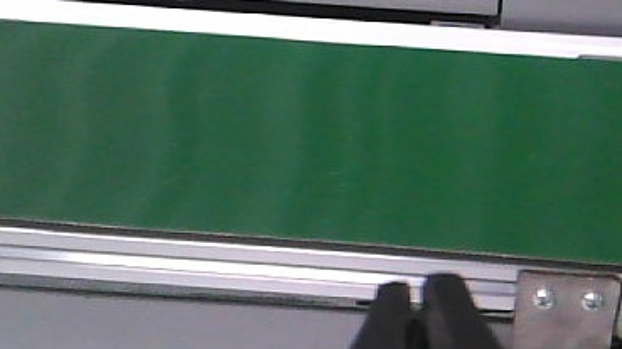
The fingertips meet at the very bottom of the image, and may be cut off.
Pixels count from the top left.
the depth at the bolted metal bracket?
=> The distance from the camera to the bolted metal bracket comes out to 27.5cm.
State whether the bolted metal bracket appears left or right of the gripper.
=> To bring the tool in line with the bolted metal bracket, nudge it right.
